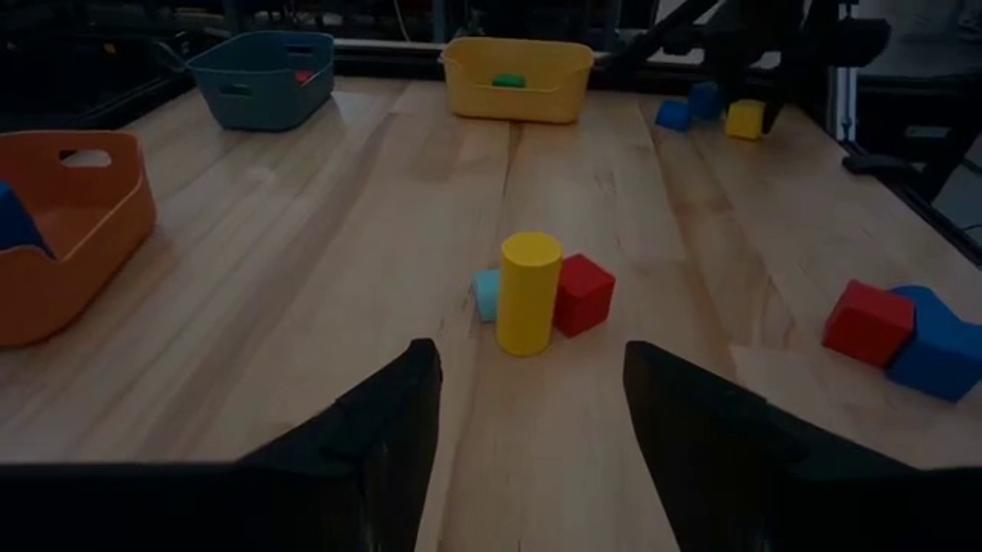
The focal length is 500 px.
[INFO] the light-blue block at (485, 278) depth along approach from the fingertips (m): 0.17
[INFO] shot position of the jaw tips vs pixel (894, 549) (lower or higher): higher
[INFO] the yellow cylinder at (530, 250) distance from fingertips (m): 0.13
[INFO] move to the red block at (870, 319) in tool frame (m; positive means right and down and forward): (0.18, 0.05, 0.13)
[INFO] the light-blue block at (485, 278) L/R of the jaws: left
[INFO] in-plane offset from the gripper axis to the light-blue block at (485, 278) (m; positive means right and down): (-0.02, 0.04)
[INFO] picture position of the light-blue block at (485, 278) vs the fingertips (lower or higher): higher
